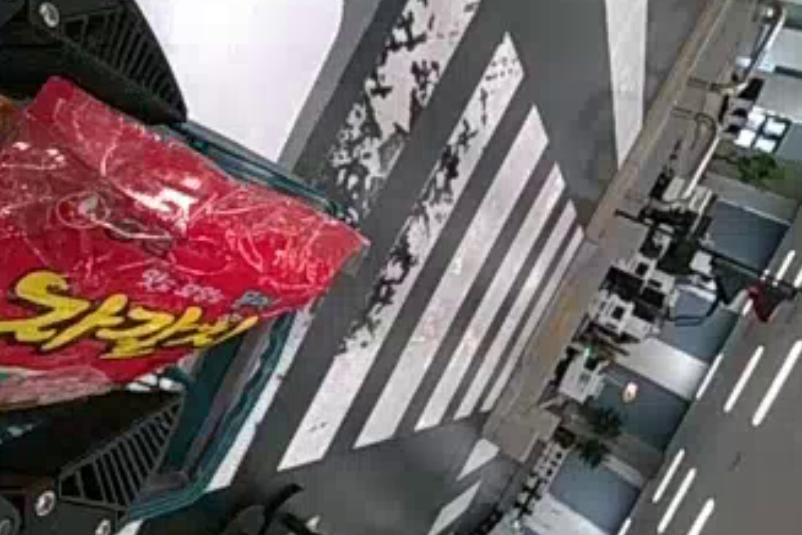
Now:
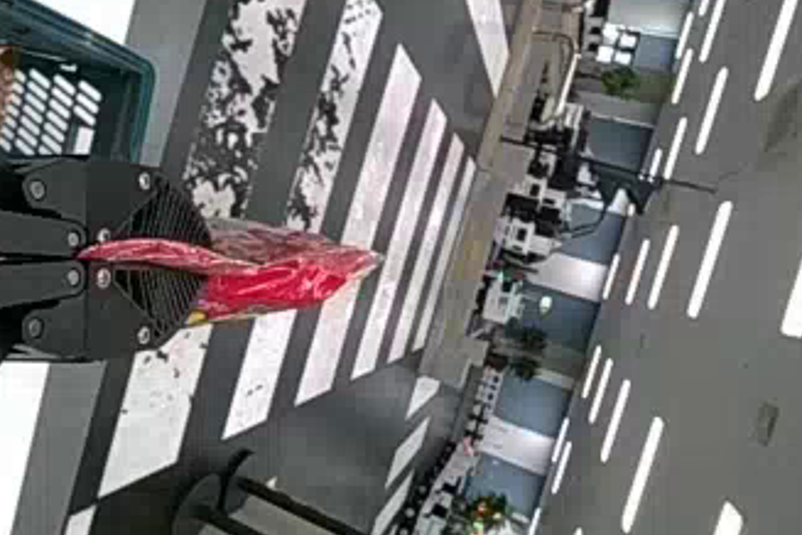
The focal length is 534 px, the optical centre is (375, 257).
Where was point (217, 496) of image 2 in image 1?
[258, 527]
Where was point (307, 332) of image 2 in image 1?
[383, 377]
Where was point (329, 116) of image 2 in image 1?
[450, 169]
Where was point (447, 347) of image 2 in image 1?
[515, 413]
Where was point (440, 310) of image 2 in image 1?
[516, 374]
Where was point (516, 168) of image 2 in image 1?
[626, 243]
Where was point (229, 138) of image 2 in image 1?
[349, 179]
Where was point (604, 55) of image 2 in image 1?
[744, 139]
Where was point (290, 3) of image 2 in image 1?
[437, 56]
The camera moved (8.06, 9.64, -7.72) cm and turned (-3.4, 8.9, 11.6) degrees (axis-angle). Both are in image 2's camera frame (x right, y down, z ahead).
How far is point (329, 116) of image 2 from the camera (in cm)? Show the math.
Match in image 1: (450, 169)
Lens distortion: small
Without the rotation = (450, 169) rotated by (3.4, -8.9, -11.6) degrees = (345, 132)
Disparity in x = 345 − 329 = 16 px
Pixels from centre = 345 − 375 = -30 px
Depth = (focal length × move right − pixels from centre × move ahead) / disparity = (534 × 8.06 − (-30) × (-7.72)) / 16 = (4304.04 − 231.6) / 16 = 4072.44 / 16 = 254.5 cm
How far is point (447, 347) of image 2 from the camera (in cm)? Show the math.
Match in image 1: (515, 413)
Lens distortion: small
Without the rotation = (515, 413) rotated by (3.4, -8.9, -11.6) degrees = (452, 353)
Disparity in y = 353 − 347 = 6 px, too small to triangulate
Depth by eye ≈ 690.1 cm
